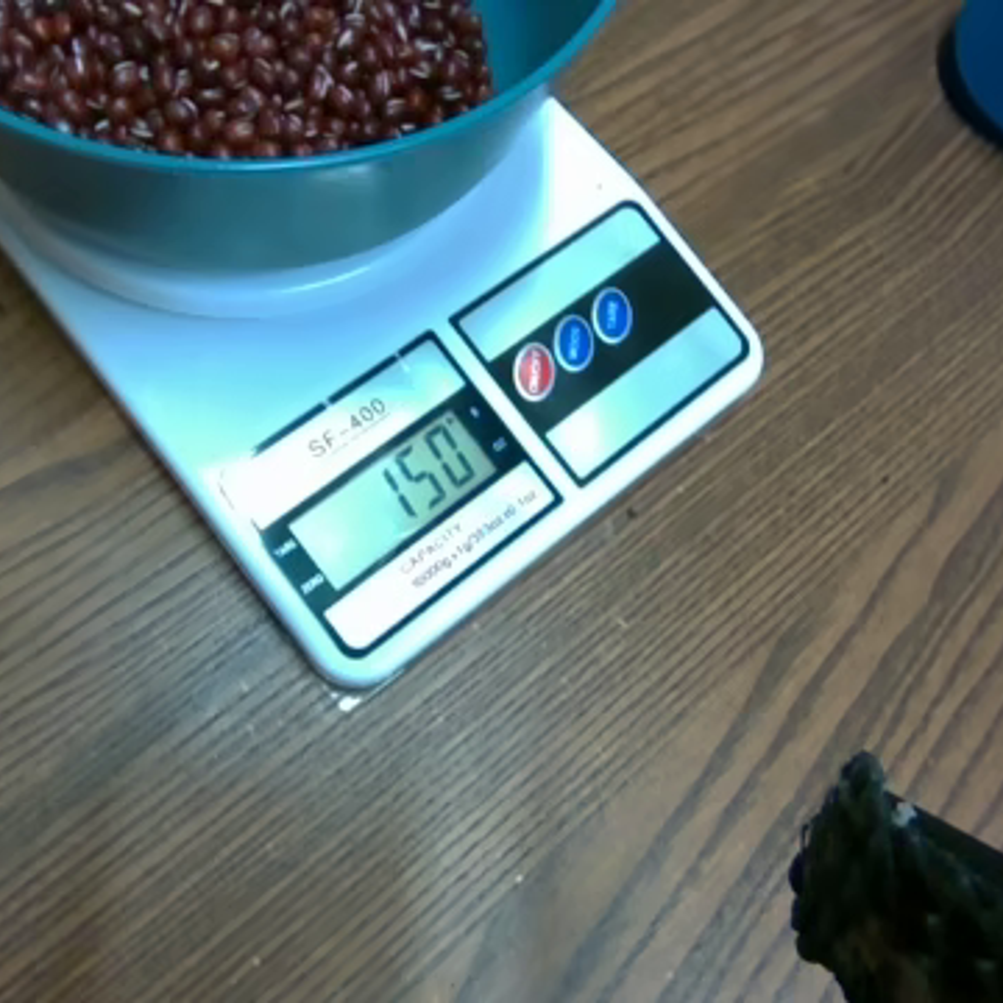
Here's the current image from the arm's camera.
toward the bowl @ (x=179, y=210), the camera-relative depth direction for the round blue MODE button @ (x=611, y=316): closer
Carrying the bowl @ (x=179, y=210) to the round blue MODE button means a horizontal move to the right in the frame.
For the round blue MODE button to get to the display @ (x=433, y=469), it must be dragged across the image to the left.
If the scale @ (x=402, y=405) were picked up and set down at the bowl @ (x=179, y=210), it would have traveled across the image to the left.
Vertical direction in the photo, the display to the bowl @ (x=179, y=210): up.
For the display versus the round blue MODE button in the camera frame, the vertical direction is down.
